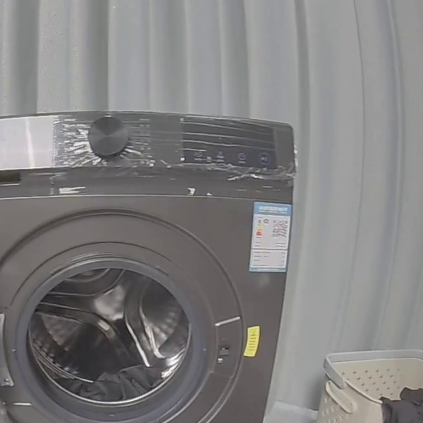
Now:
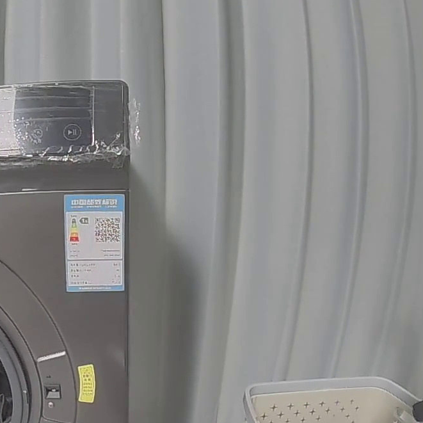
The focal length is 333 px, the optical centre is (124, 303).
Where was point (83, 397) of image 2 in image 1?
[247, 352]
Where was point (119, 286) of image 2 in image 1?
[283, 268]
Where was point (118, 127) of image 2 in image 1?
[291, 158]
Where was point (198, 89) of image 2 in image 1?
[278, 114]
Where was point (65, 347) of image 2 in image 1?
[240, 313]
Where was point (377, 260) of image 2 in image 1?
[409, 257]
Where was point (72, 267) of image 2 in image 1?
[255, 254]
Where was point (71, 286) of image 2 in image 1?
[253, 267]
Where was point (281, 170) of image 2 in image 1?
[339, 183]
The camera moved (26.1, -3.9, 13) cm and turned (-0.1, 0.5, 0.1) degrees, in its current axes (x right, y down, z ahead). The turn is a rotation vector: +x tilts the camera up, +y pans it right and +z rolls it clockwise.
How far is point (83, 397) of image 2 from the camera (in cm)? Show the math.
In image 1: (247, 352)
Lens distortion: too large to triangulate
Estimated depth ~ 42.5 cm
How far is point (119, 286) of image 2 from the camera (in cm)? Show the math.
In image 1: (283, 268)
Lens distortion: too large to triangulate
Estimated depth ~ 38.7 cm
